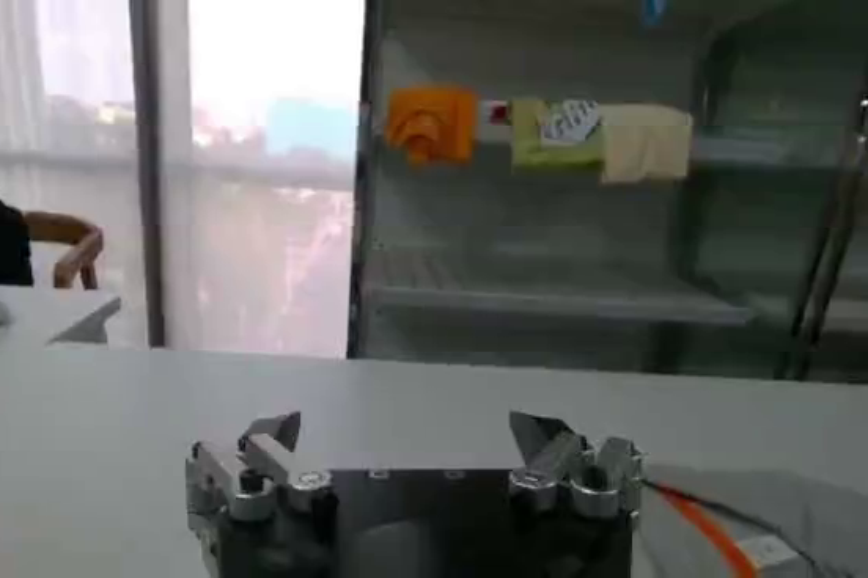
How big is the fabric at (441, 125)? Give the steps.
True size ≈ 18.2 cm
Edge pixels: (387, 125), (475, 125)
Apparent size = 475 - 387 = 88 px
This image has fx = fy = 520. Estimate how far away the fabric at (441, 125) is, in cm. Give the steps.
Depth = focal length × true size / apparent size = 520 × 18.2 / 88 = 107.5 cm
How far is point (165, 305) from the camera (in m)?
1.835
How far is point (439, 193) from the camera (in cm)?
148.6
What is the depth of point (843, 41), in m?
1.023
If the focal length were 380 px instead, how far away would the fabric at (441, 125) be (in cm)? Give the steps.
Depth = focal length × true size / apparent size = 380 × 18.2 / 88 = 78.6 cm
